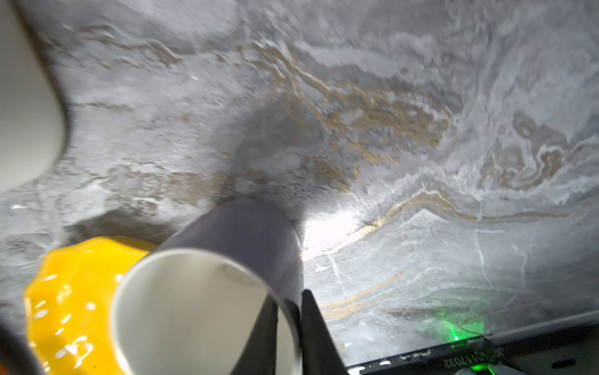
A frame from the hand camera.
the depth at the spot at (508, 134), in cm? ~13.8 centimetres
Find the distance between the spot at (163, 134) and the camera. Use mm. ~164 millimetres
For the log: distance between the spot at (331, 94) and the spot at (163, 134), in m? ~0.131 metres
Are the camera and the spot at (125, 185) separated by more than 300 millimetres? no
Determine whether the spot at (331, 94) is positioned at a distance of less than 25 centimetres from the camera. yes
